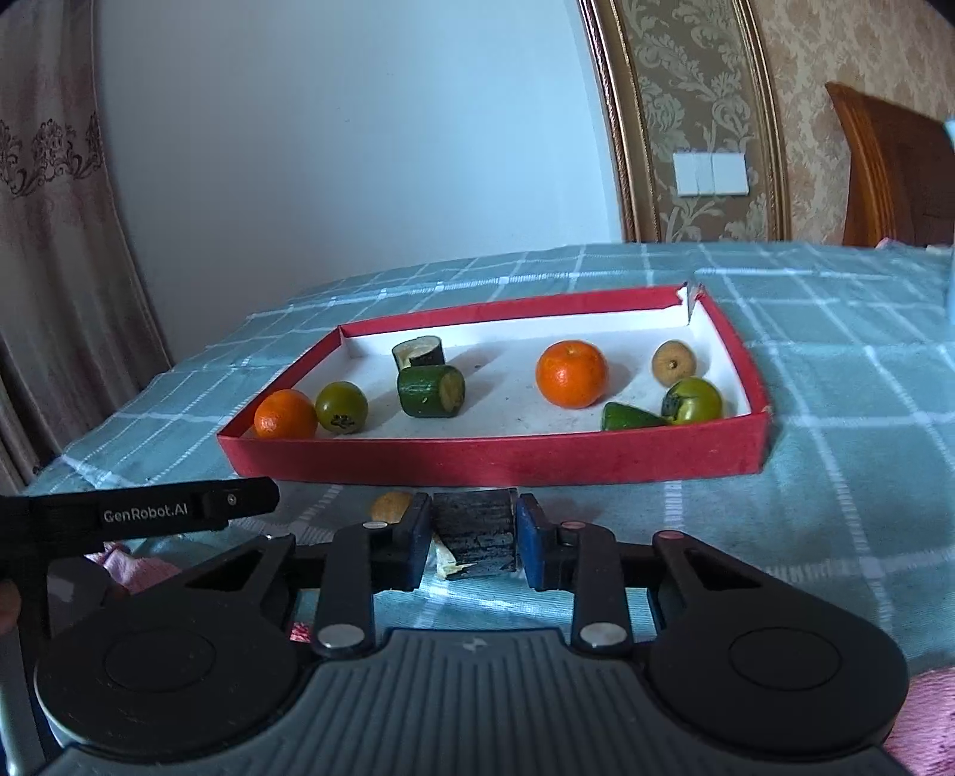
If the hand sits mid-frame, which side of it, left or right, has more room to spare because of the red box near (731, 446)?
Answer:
Left.
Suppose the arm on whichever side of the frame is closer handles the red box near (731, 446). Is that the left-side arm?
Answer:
No.
